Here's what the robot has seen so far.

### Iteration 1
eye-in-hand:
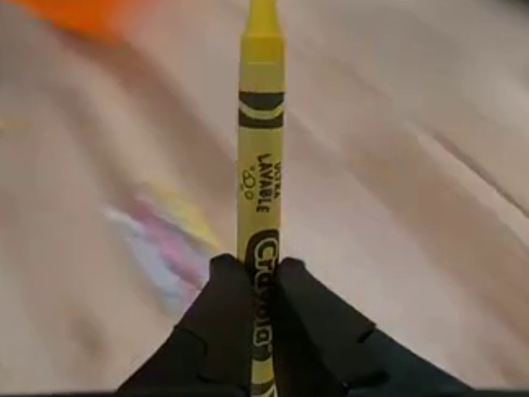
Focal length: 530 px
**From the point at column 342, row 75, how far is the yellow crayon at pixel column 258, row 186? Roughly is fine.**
~25 cm

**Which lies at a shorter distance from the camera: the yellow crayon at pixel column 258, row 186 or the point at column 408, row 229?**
the yellow crayon at pixel column 258, row 186

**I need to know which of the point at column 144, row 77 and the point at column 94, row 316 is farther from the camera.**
the point at column 144, row 77


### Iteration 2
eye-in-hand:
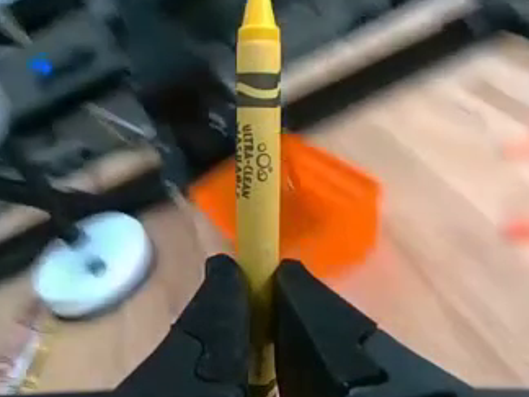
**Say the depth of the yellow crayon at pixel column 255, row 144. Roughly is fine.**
~9 cm

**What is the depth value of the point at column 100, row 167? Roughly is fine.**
~76 cm

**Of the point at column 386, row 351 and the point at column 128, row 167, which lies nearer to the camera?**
the point at column 386, row 351

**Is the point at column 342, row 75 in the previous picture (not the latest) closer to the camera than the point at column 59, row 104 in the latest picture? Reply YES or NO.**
YES

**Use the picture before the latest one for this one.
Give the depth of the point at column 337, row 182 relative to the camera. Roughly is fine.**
~31 cm

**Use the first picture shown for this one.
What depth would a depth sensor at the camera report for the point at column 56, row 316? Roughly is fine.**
~36 cm

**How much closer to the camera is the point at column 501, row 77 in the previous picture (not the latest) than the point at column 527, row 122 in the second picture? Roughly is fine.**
21 cm

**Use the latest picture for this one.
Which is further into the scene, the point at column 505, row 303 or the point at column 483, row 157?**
the point at column 483, row 157

